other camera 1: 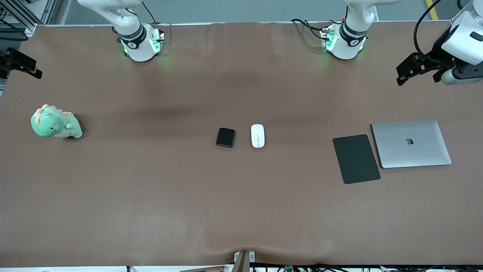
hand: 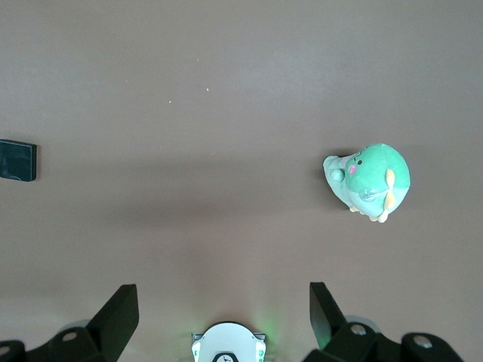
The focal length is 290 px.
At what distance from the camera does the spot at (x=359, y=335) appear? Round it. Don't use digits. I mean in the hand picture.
Four inches.

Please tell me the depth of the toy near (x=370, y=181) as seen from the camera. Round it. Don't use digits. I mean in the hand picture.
Eighteen inches.

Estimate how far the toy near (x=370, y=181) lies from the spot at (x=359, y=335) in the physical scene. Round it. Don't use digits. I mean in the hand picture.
Sixteen inches.

